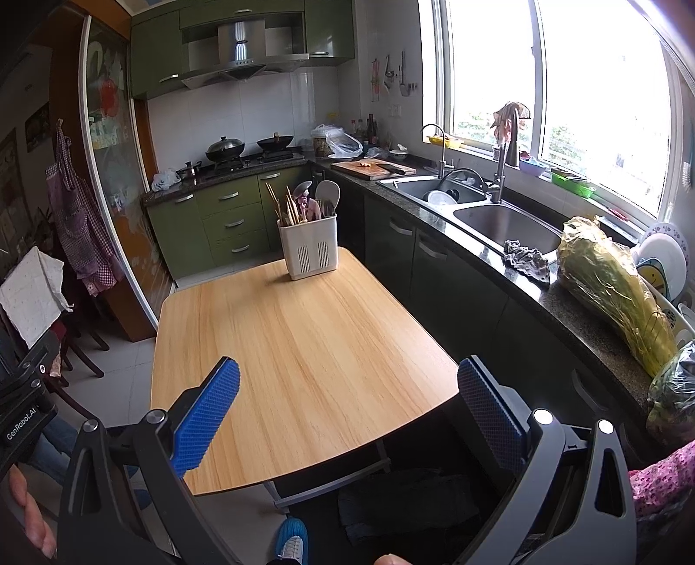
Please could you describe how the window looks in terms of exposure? Very bright and overexposed
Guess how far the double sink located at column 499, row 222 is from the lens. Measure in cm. 95.6 centimeters
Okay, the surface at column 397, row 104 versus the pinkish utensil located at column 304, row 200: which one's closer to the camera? the pinkish utensil located at column 304, row 200
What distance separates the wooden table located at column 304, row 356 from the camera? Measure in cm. 51.2 centimeters
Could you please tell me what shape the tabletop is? Roughly rectangular with rounded corners
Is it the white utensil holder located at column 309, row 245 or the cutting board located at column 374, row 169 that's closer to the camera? the white utensil holder
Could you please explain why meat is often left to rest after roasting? Resting helps the meat hold on to its juices when it is cut.
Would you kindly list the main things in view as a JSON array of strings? ["table", "utensil holder", "cooking utensils", "sink", "faucet", "range hood", "stove", "pots and pans", "cutting board", "cabinets", "window", "apron", "plates", "plastic bags", "gripper arms"]
